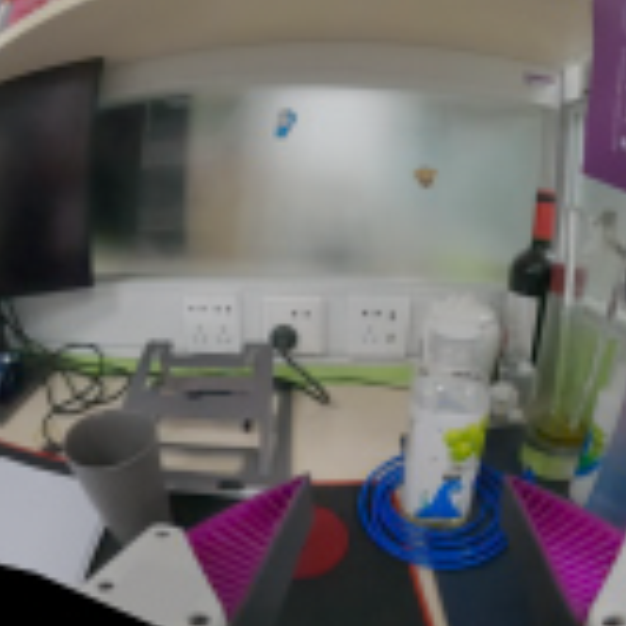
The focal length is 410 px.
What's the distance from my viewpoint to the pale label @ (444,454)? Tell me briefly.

0.270 meters or so.

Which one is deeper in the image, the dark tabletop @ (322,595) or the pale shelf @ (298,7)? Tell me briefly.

The pale shelf is more distant.

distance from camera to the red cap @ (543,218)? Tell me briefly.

0.452 meters from the camera.

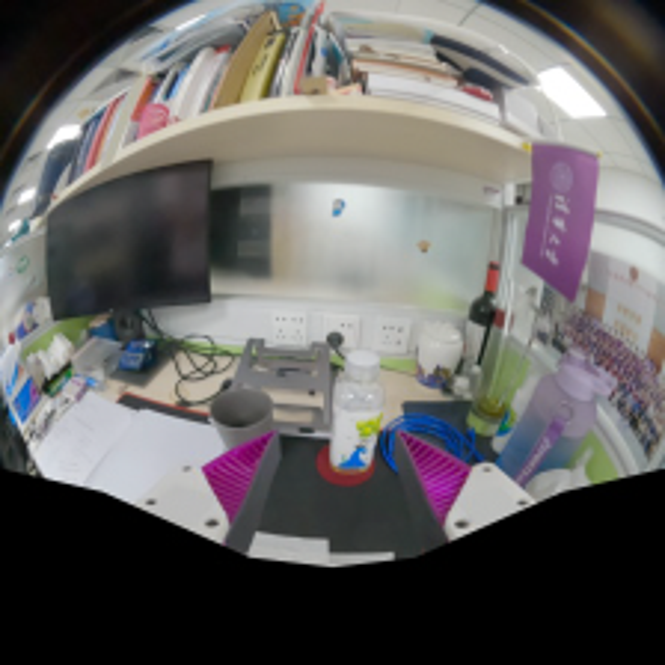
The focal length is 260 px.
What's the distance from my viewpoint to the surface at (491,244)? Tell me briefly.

0.514 meters or so.

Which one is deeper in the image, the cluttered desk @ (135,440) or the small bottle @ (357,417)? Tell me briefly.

The cluttered desk is more distant.

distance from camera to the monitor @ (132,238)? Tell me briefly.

0.420 meters from the camera.

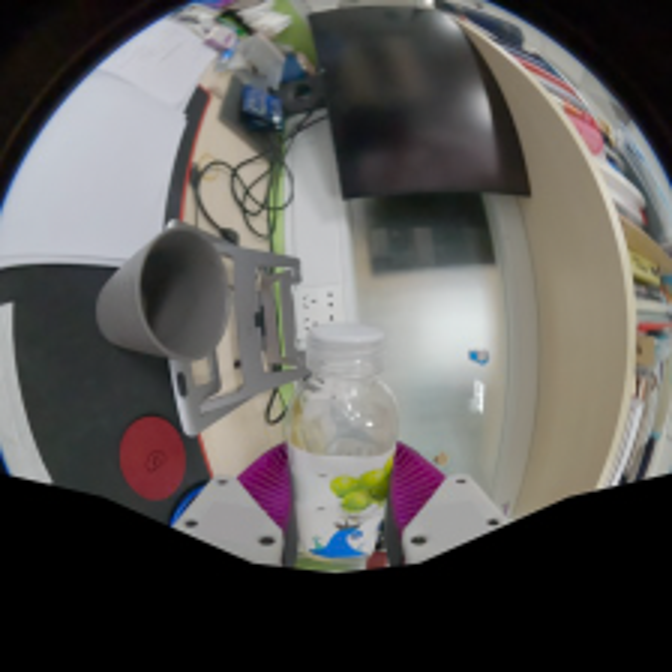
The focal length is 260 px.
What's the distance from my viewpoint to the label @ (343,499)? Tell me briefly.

0.097 meters or so.

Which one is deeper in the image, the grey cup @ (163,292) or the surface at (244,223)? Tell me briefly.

The surface at (244,223) is more distant.

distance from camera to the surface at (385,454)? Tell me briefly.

0.097 meters from the camera.

